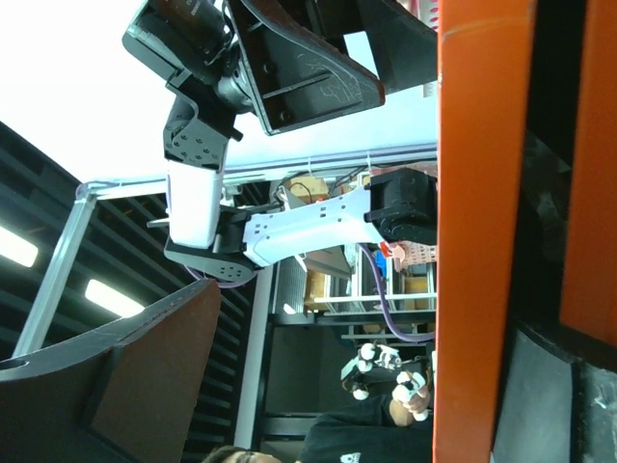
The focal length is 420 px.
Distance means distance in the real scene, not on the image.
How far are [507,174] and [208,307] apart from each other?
0.101 m

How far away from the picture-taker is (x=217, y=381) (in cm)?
351.7

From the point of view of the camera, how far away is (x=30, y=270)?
2.104 metres

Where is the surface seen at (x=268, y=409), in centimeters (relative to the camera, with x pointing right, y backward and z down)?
(-35.6, -381.1, 162.2)

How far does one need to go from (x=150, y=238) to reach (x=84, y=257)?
0.602 metres

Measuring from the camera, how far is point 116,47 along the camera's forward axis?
674 mm

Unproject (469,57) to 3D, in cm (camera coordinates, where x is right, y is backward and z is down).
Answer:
(3.0, -7.4, -3.2)

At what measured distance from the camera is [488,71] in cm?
7.4

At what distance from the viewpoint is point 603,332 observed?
0.091 metres

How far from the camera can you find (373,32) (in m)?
0.307

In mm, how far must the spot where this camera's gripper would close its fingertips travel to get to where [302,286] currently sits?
4011

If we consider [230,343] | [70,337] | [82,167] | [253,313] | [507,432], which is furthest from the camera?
[253,313]

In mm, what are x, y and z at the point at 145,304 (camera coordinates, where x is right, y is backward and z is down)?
(-1077, -2858, 485)

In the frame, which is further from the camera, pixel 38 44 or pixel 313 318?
pixel 313 318

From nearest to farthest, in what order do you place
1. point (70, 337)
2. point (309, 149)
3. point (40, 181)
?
point (309, 149) < point (40, 181) < point (70, 337)

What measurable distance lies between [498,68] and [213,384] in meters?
3.727

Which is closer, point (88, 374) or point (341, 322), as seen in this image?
point (88, 374)

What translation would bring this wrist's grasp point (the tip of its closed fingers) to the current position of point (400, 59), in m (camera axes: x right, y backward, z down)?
(0.057, -0.151, -0.145)

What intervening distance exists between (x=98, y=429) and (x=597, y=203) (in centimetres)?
10.7

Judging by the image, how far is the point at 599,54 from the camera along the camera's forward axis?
71mm

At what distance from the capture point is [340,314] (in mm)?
3885

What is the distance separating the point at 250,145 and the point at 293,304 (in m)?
3.279

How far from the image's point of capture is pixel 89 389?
76 millimetres

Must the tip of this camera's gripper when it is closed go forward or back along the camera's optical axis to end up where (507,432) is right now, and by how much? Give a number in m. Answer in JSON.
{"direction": "back", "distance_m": 0.048}

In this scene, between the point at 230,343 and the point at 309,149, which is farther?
the point at 230,343

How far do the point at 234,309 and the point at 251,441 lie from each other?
112.7 cm

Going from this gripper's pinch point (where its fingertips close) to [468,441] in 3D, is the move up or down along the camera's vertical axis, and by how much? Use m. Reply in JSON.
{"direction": "down", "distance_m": 0.036}
